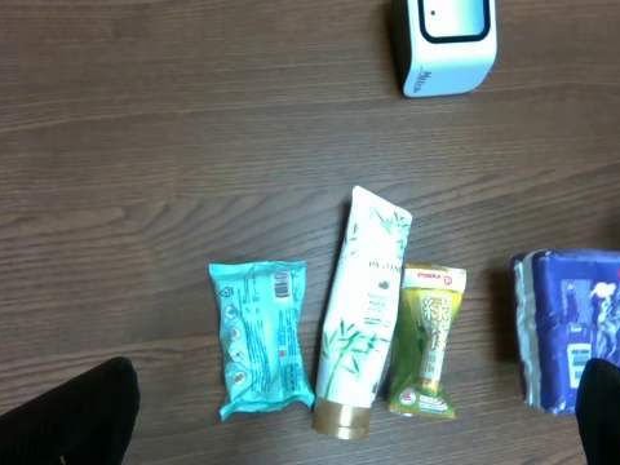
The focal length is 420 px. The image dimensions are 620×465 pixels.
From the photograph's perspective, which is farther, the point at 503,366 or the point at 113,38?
the point at 113,38

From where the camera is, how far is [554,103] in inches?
17.93

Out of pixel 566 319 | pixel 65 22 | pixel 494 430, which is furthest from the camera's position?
pixel 65 22

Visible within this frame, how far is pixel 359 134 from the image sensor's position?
1.413 feet

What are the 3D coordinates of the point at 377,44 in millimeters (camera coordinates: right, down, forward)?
(75, -205, 452)

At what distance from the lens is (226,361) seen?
1.195 ft

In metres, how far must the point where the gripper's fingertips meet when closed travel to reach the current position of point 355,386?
0.265

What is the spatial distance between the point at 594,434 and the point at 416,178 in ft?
1.213

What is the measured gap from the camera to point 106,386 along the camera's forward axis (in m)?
0.089

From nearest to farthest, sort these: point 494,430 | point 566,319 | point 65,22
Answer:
1. point 566,319
2. point 494,430
3. point 65,22

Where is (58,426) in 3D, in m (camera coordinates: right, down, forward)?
(-0.043, 0.034, 0.076)

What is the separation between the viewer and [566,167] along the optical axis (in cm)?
44.1

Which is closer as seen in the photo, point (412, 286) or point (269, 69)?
point (412, 286)

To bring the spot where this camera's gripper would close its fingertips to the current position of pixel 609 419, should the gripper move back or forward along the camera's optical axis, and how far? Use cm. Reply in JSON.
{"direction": "back", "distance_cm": 2.6}

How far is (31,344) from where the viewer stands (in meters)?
0.374

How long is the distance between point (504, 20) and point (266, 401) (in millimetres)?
486

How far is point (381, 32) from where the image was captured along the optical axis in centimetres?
45.5

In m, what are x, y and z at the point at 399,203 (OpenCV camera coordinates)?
(0.092, -0.030, 0.420)

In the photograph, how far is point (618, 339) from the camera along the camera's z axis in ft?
1.038

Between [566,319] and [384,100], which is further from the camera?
[384,100]

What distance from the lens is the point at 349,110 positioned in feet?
1.428

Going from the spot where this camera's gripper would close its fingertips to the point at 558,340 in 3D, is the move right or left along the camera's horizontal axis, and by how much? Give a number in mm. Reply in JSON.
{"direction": "right", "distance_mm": 187}

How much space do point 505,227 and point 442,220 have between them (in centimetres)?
7.0

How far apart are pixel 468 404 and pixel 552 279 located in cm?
14.9

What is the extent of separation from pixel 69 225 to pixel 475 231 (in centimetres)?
38.6

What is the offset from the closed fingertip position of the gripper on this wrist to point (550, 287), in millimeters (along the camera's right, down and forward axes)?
(187, 10, 227)

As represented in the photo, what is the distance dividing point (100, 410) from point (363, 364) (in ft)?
0.932
